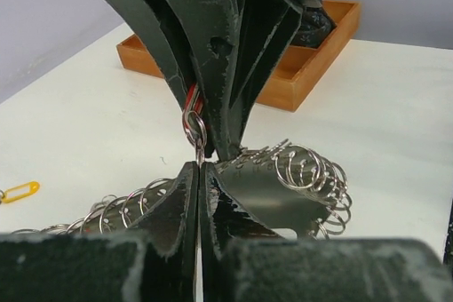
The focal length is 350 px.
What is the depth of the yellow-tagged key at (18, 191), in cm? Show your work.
Real size ≈ 4.9 cm
Opposite edges: (1, 198), (39, 185)
Apparent size = sqrt((39 - 1)^2 + (198 - 185)^2) = 40 px
Distance from the camera = focal length * real size / apparent size = 350 * 4.9 / 40 = 42.9 cm
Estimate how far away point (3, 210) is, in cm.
42.9
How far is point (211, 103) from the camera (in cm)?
13.8
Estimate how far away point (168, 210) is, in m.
0.093
